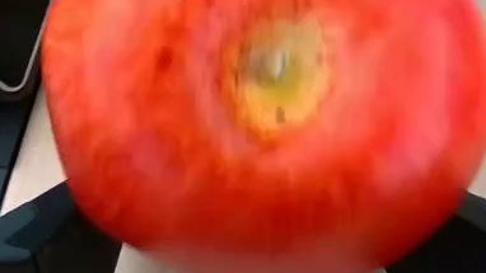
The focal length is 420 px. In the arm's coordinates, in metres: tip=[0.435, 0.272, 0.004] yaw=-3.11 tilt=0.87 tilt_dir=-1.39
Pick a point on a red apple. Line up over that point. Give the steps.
Red apple: at (269, 67)
Going straight down, the gripper lands at: (253, 164)
Error right in the image ≈ 0.006 m
Error up in the image ≈ -0.004 m
Image right, in the arm's axes = (cos(yaw), sin(yaw)) = (cos(-3.11), sin(-3.11)) = (-1.000, -0.032)
Image up, in the arm's axes = (-sin(yaw), cos(yaw)) = (0.032, -1.000)
Move = error right × image right + error up × image up = 0.006 × (-1.000, -0.032) + (-0.004) × (0.032, -1.000) = (-0.006, 0.004) m
Target = tip + move = (0.435, 0.272) + (-0.006, 0.004) = (0.429, 0.276) m
Distance to move = √((-0.006)² + 0.004²) = 0.007 m
Lined up to begin with (within 0.02 m)? 0.007 < 0.02, so yes
